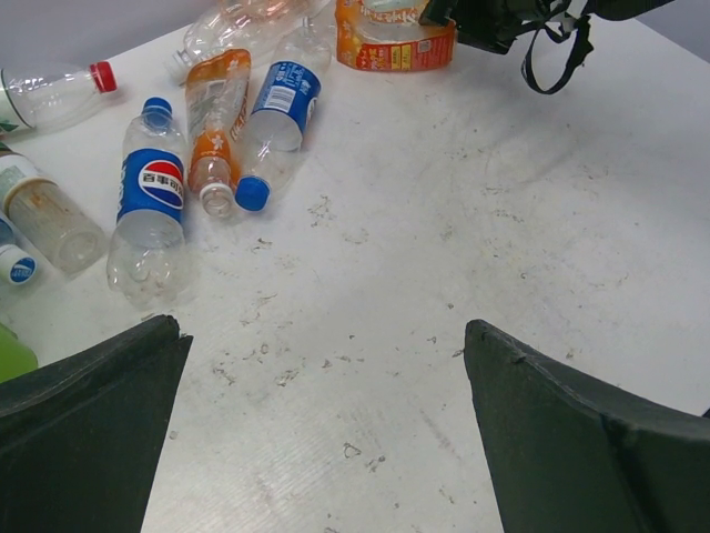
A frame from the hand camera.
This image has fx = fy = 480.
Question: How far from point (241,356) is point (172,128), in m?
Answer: It comes to 0.255 m.

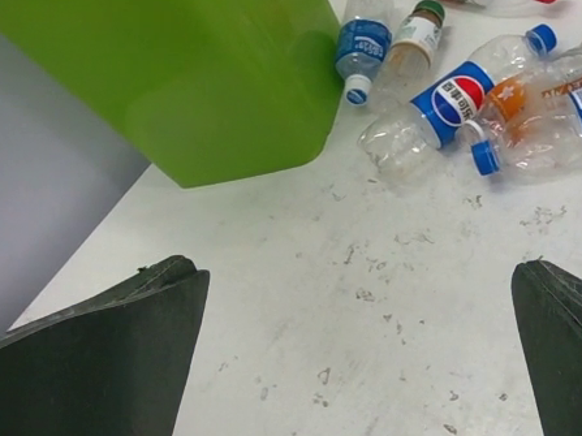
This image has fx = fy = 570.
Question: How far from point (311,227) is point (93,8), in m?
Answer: It comes to 0.293 m.

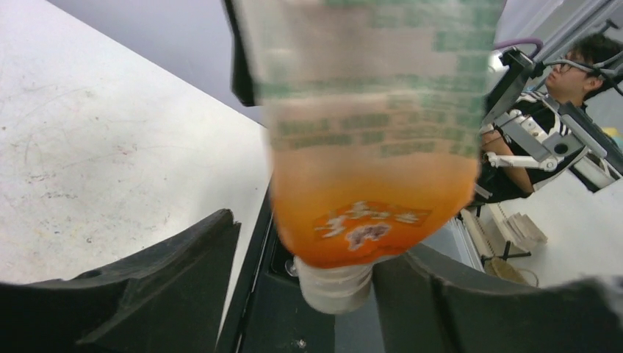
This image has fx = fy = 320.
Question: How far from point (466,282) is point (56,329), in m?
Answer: It comes to 0.076 m.

